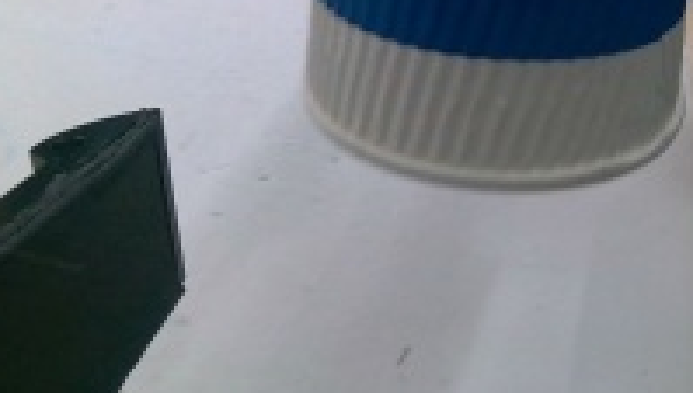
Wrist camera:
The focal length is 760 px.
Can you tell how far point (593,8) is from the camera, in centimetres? 11.0 centimetres
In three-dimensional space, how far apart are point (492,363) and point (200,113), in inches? 7.5 inches
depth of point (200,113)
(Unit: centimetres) 37.8 centimetres
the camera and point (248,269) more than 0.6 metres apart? nope
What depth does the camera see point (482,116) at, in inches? 4.6 inches
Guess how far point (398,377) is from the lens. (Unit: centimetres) 26.5 centimetres
